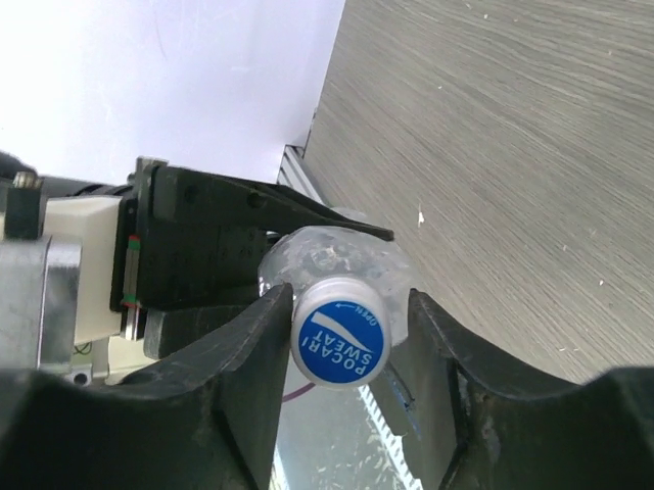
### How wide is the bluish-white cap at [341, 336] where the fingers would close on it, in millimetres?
30 mm

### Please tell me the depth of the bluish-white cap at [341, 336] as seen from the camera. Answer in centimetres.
13.4 cm

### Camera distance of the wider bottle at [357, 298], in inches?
5.3 in

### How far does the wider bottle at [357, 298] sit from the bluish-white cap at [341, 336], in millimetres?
12 mm

